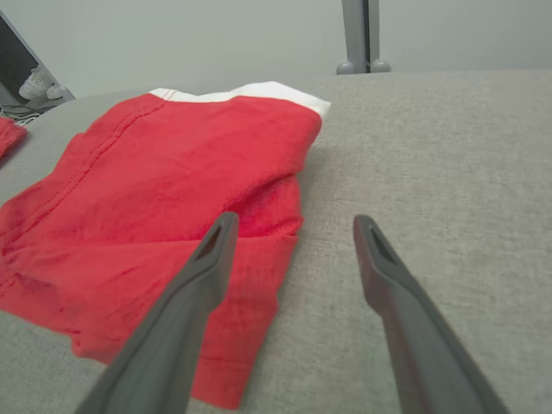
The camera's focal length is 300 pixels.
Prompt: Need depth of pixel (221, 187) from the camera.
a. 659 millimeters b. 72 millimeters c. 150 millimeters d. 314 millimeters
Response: c

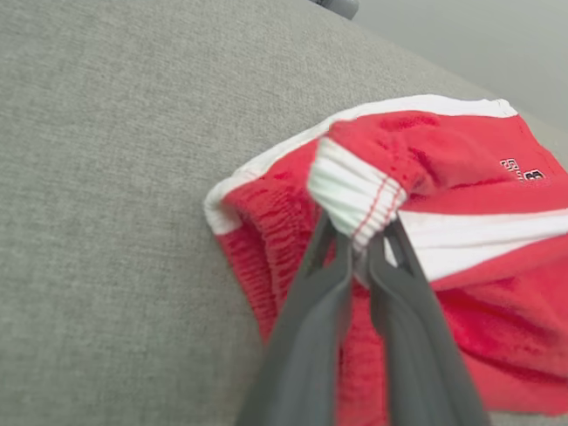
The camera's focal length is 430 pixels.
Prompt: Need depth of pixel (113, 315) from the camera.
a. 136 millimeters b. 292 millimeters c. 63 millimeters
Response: a

